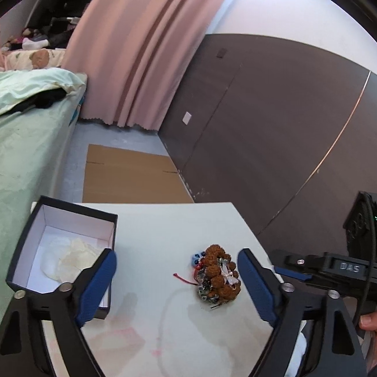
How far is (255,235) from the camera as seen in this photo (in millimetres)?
751

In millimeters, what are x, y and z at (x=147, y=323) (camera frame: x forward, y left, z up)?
(160, 45, -158)

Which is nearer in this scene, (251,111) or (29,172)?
(29,172)

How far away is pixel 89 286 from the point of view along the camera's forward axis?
6.5 centimetres

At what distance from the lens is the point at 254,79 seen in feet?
2.63

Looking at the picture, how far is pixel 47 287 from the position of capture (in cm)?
12.8

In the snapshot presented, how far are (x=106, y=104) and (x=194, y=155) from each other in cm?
87.3

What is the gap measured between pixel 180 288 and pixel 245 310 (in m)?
0.12

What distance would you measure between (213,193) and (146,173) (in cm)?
45.9

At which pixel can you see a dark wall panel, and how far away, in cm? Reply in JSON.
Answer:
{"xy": [275, 130], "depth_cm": 71.0}

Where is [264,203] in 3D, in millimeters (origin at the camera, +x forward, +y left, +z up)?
(735, -338, -62)

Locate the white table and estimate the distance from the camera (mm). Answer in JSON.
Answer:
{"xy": [163, 229], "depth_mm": 290}

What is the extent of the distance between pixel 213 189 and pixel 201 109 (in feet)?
1.94

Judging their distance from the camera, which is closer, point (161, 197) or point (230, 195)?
point (230, 195)

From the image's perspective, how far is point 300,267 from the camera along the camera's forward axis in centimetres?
14.1

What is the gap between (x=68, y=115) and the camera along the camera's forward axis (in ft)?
1.85

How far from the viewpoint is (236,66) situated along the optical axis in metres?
0.91

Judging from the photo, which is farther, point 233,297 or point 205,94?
point 205,94

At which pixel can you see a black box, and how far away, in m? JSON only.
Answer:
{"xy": [56, 245], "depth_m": 0.173}

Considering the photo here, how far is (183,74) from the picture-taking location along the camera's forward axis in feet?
4.52
